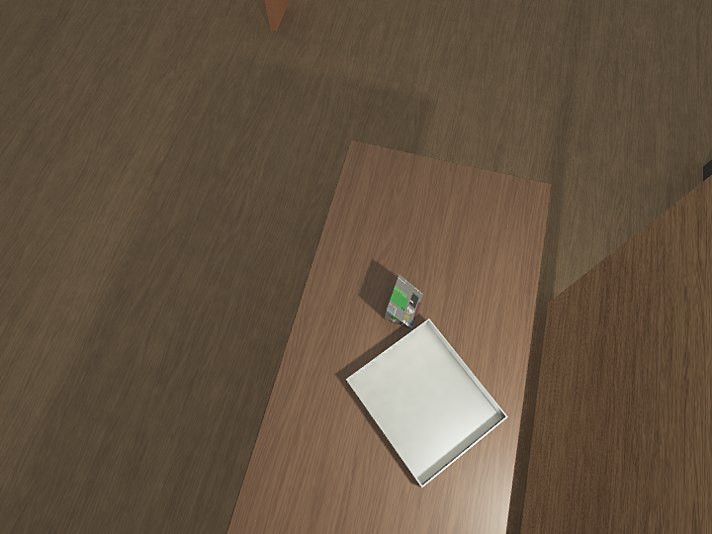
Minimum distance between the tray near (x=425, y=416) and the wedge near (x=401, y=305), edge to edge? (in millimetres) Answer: 7 millimeters
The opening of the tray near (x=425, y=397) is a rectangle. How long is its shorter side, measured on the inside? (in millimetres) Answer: 224 millimeters
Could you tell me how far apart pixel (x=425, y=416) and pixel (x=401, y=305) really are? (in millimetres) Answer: 244 millimeters
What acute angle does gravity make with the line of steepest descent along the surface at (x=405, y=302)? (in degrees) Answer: 42 deg
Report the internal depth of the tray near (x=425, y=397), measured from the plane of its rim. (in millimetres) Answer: 26 millimeters
